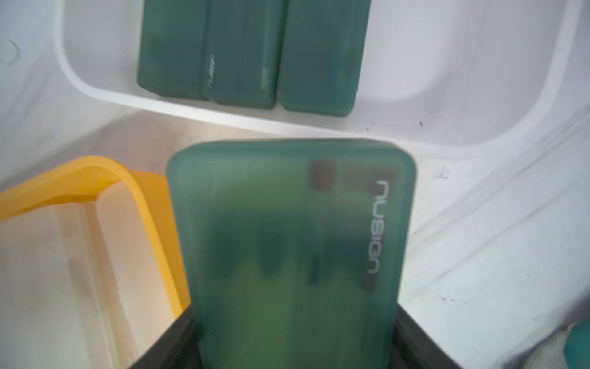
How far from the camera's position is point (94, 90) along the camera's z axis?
16.4cm

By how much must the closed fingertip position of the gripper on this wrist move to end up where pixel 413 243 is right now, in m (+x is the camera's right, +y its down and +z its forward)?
(0.114, 0.005, 0.100)

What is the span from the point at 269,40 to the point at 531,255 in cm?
29.0

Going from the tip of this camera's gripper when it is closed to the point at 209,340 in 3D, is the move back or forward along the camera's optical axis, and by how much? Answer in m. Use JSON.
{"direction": "back", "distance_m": 0.029}

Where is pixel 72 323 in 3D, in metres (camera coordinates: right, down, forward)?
(-0.201, 0.123, 0.190)

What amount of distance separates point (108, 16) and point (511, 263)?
16.66 inches

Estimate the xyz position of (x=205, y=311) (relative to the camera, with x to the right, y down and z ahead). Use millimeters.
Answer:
(-27, 38, 64)

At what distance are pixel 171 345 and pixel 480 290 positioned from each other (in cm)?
24.6

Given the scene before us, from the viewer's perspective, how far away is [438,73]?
190 mm

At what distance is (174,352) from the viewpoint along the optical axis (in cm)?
6.3

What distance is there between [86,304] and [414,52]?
377mm

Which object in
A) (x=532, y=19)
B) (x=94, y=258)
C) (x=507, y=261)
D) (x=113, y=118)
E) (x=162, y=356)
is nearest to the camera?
(x=162, y=356)

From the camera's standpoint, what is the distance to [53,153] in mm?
260

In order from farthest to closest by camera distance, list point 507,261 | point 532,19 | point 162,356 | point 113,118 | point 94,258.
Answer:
point 113,118 → point 94,258 → point 507,261 → point 532,19 → point 162,356

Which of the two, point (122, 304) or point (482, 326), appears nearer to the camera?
point (482, 326)

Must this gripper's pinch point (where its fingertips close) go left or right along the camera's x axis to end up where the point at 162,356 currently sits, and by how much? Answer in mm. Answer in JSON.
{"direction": "left", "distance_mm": 38}

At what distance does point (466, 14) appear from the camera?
0.184m

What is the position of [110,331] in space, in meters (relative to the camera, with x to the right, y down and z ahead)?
(-0.179, 0.140, 0.205)

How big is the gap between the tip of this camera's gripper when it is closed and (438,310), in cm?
17.9

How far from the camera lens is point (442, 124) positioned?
19.1cm

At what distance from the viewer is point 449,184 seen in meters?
0.191

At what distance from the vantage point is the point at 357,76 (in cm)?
17.8

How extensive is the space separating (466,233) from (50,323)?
39.3 centimetres

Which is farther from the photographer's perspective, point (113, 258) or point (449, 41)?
point (113, 258)

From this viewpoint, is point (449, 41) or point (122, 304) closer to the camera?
point (449, 41)

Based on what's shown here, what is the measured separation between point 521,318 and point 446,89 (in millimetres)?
201

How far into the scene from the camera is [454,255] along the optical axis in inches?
7.49
